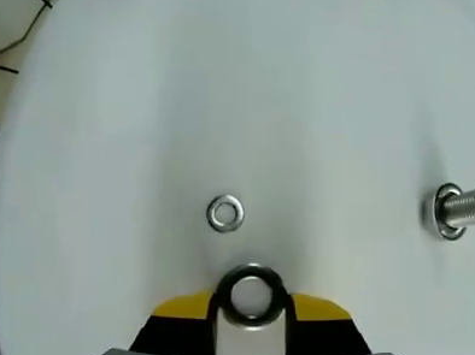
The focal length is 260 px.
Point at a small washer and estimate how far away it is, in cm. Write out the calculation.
Position in the image: (224, 211)
Opposite edges: (212, 227), (239, 200)
Apparent size = √((239 − 212)² + (227 − 200)²) = 38 px
Actual size ≈ 2.0 cm
Distance = focal length × actual size / apparent size = 260 × 2.0 / 38 = 13.7 cm
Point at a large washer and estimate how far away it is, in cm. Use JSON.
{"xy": [250, 293], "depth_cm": 12.2}
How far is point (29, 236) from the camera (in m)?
0.130
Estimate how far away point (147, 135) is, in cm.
14.1
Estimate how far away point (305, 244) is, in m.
0.127
